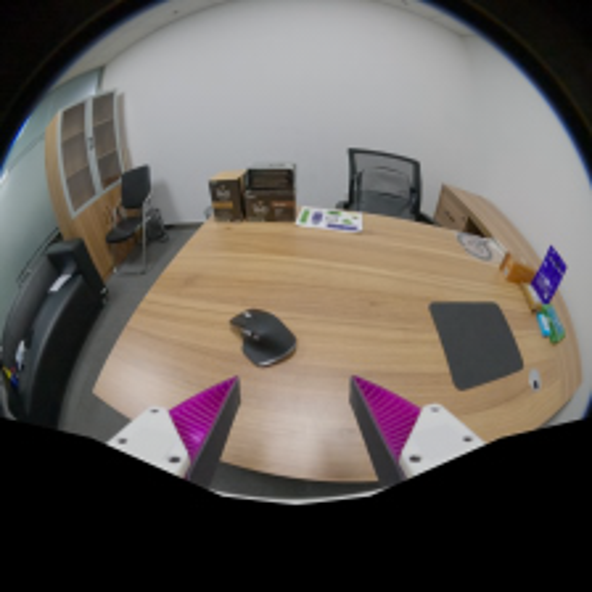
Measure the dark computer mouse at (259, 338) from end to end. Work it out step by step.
Actual size ≈ 7.8 cm
Endpoints: (245, 353), (278, 319)
Size in the image = √((278 - 245)² + (353 - 319)²) = 47 px
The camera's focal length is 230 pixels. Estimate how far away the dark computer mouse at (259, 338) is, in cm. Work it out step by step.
Distance = focal length × actual size / size in the image = 230 × 7.8 / 47 = 38.2 cm
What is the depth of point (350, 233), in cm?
63.1
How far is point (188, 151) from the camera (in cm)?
160.3
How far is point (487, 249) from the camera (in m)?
0.619
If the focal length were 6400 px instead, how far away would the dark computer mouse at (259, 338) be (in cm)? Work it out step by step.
Distance = focal length × actual size / size in the image = 6400 × 7.8 / 47 = 1062.1 cm
